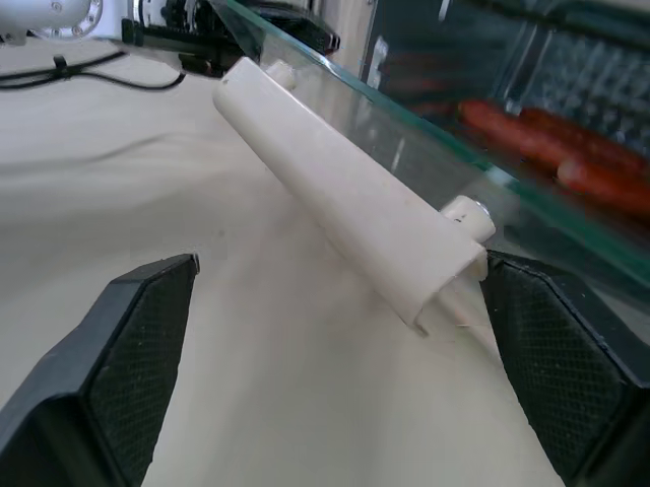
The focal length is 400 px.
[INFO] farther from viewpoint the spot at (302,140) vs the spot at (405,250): The spot at (302,140)
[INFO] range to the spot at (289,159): 5.0 inches
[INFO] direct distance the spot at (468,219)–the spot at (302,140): 2.2 inches
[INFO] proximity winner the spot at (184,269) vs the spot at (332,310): The spot at (184,269)
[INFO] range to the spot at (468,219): 4.2 inches
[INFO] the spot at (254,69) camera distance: 5.9 inches
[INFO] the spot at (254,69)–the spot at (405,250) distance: 3.8 inches
